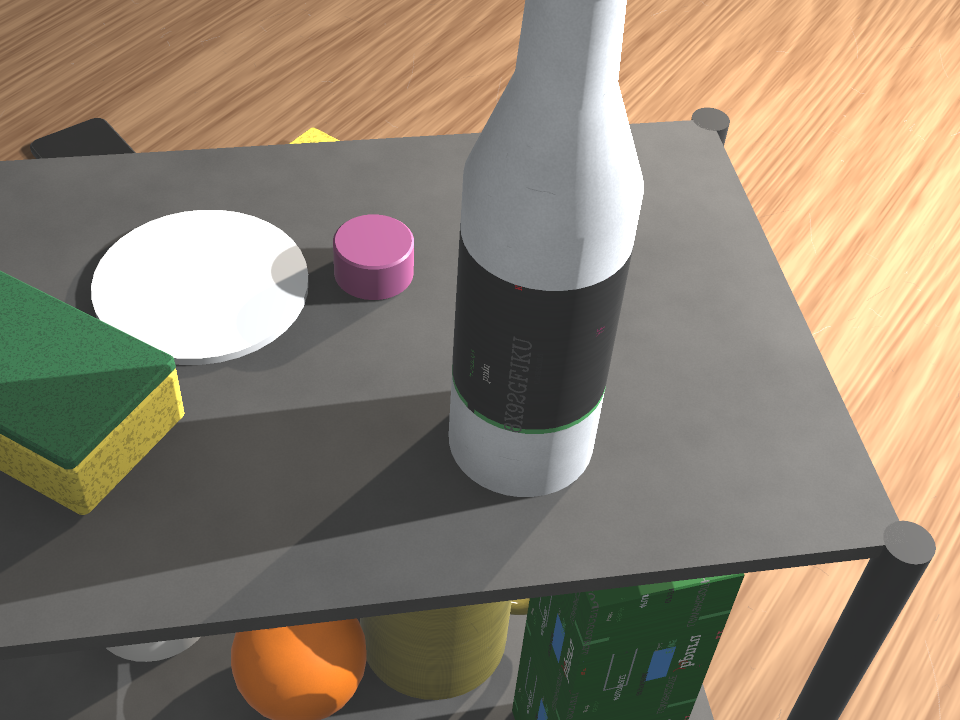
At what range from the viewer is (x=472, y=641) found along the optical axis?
71.0cm

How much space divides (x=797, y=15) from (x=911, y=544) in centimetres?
93.8

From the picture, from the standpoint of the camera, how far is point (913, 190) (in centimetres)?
111.9

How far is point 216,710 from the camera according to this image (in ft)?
2.42

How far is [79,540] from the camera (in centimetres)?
46.9

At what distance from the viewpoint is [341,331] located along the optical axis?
0.55 m

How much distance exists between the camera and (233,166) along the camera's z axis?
0.62 m

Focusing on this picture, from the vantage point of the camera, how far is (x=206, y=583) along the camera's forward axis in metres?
0.46

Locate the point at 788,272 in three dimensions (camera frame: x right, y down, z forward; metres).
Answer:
(0.257, -0.073, 1.037)

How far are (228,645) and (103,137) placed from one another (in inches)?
20.68

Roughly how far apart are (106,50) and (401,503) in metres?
0.86

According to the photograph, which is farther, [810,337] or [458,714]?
[458,714]

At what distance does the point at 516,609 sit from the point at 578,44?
1.552 feet

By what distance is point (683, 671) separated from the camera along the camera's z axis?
61.6 cm

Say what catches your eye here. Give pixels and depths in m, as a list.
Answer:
- cylinder (373,257): 0.551 m

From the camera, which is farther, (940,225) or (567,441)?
(940,225)

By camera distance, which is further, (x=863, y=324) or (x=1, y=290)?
(x=863, y=324)

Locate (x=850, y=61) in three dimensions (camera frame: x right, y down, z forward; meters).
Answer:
(0.373, -0.301, 1.252)
